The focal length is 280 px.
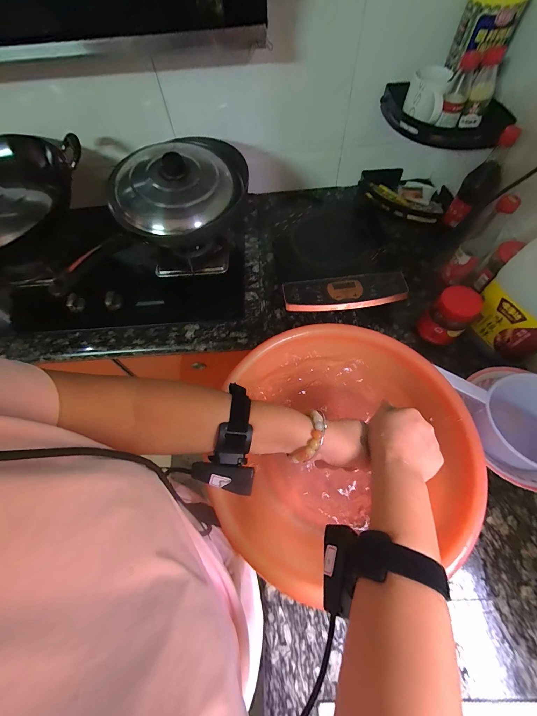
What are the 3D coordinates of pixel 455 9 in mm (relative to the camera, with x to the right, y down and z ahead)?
(408, -761, 608)

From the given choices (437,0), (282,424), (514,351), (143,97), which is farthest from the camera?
(143,97)

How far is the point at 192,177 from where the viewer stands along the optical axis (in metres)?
0.62

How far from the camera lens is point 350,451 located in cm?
31.3

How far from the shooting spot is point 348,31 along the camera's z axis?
643mm

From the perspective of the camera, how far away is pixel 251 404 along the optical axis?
0.31 metres

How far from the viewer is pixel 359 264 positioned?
664 mm

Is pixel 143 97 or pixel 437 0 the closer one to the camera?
pixel 437 0

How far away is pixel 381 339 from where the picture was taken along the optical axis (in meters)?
0.47

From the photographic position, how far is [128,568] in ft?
0.52

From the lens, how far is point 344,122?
78.9cm

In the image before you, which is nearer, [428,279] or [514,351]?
[514,351]

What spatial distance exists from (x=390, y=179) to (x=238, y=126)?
1.664ft

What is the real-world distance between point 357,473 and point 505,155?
0.72 metres

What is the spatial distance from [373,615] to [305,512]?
0.801 ft

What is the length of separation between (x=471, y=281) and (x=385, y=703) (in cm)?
71.4

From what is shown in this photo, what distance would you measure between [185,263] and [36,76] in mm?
489

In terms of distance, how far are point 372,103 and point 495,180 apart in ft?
1.29

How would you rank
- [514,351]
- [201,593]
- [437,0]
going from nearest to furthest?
1. [201,593]
2. [514,351]
3. [437,0]

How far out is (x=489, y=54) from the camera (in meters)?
0.55

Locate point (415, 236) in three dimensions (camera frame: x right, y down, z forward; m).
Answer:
(0.403, -0.332, 0.761)

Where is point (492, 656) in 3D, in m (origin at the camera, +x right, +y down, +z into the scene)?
(0.305, 0.406, 0.378)

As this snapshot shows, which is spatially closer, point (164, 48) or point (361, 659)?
point (361, 659)
